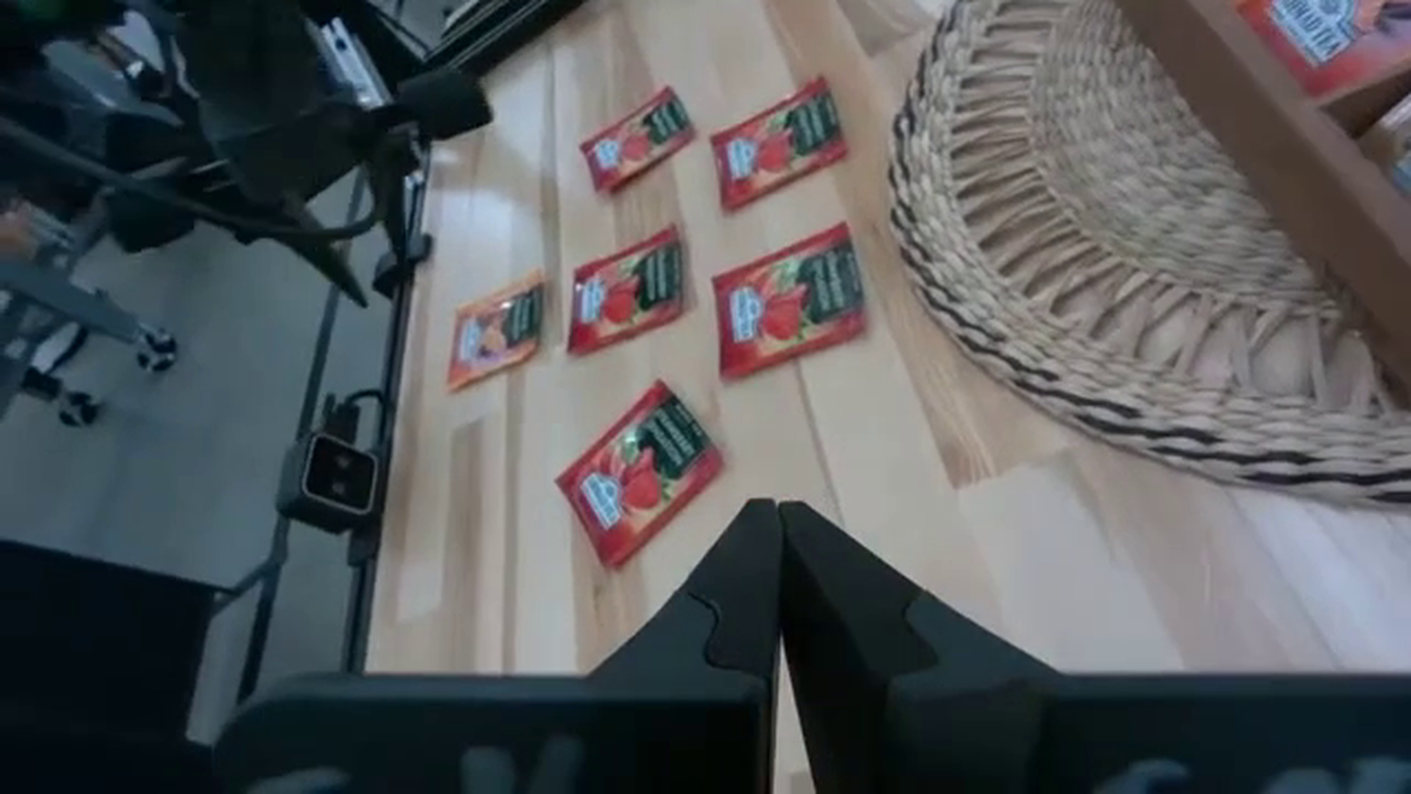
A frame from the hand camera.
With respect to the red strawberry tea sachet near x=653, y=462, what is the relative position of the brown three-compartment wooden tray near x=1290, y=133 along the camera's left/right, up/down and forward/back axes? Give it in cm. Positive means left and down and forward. [-20.1, -10.9, -12.6]
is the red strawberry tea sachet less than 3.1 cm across no
